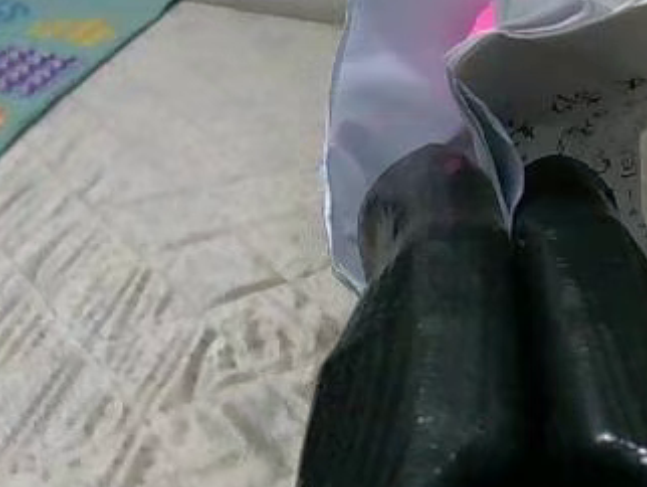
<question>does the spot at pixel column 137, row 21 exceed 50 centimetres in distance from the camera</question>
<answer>yes</answer>
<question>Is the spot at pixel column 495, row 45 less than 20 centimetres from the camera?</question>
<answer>yes</answer>
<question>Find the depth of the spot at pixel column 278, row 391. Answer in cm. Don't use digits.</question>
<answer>sixty-three centimetres</answer>
